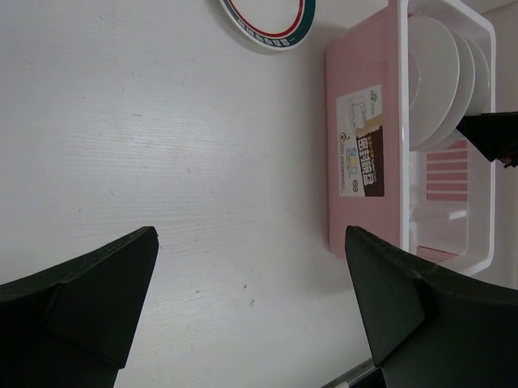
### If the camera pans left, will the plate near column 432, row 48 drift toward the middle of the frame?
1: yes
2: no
2

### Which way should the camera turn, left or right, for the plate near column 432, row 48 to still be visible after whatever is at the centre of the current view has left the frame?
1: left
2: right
2

